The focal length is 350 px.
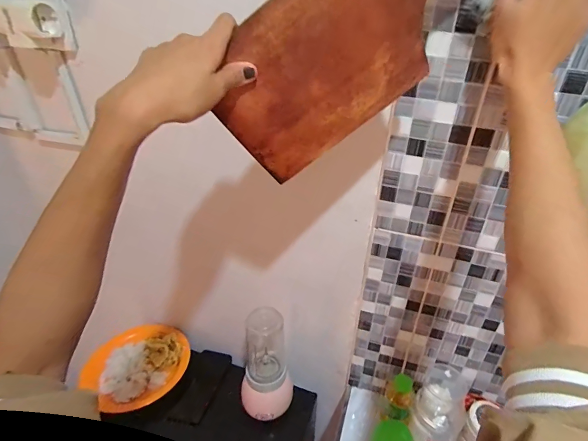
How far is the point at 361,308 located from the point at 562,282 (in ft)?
1.40

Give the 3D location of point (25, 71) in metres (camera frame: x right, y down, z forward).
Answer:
(-0.438, -0.246, 0.625)

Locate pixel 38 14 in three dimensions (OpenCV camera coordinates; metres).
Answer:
(-0.357, -0.291, 0.533)

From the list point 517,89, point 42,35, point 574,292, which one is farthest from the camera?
point 42,35

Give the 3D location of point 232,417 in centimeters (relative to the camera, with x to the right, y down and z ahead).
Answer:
(-12.2, 39.8, 73.3)

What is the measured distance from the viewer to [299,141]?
0.39 metres

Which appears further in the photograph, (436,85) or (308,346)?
(308,346)

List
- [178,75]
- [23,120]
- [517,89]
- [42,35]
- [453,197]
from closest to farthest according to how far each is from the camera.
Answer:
[178,75]
[517,89]
[453,197]
[42,35]
[23,120]

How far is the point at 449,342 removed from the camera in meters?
0.59

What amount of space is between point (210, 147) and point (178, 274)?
29.7cm

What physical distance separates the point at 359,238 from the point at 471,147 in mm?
221

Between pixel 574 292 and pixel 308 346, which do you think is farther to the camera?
pixel 308 346

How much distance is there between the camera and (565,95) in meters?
0.37

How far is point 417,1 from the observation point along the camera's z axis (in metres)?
0.33

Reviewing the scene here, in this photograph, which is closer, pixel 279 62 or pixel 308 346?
pixel 279 62

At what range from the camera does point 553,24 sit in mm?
315

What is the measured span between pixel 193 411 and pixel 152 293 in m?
0.36

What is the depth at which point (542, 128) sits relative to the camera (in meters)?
0.29

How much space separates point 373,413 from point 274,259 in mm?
367

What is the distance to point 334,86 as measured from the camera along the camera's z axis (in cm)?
35.8

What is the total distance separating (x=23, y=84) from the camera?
66.0 cm

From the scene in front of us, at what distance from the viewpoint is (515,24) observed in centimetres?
32.6

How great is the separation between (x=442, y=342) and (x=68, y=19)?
0.79 meters
